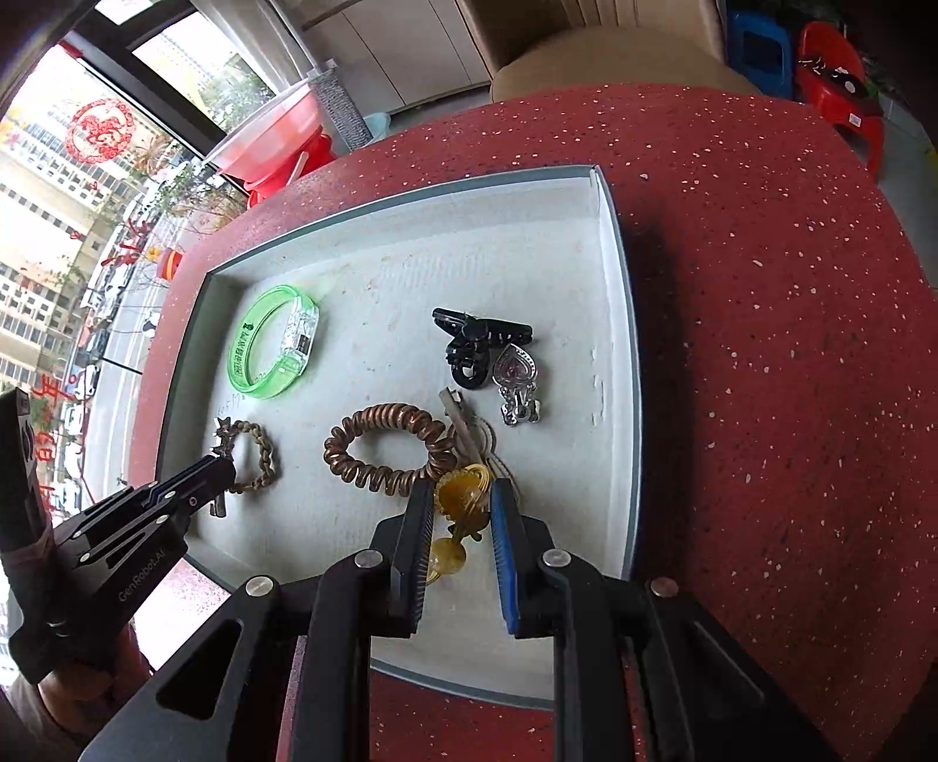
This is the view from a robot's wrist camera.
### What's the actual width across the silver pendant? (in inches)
~0.6 inches

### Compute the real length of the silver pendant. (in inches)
~1.3 inches

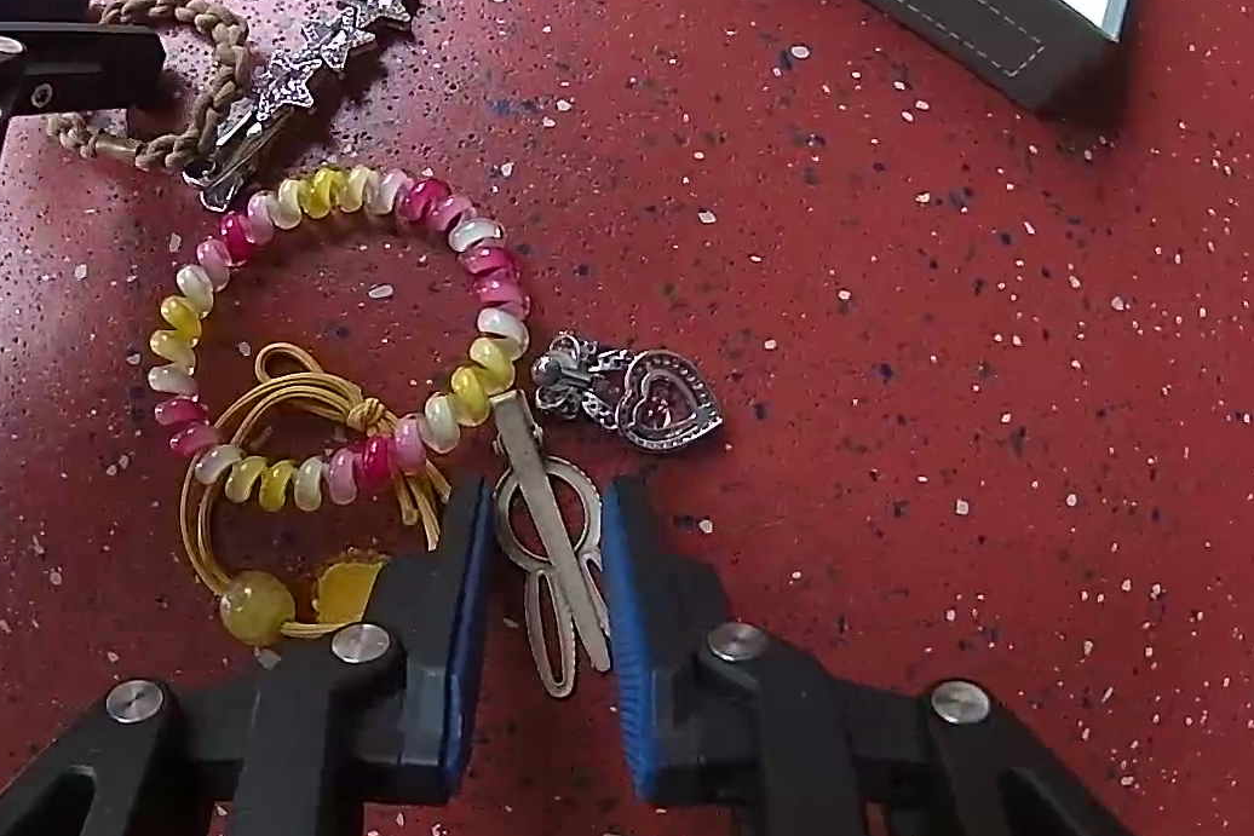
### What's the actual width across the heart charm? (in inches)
~0.6 inches

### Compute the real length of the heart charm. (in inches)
~1.4 inches

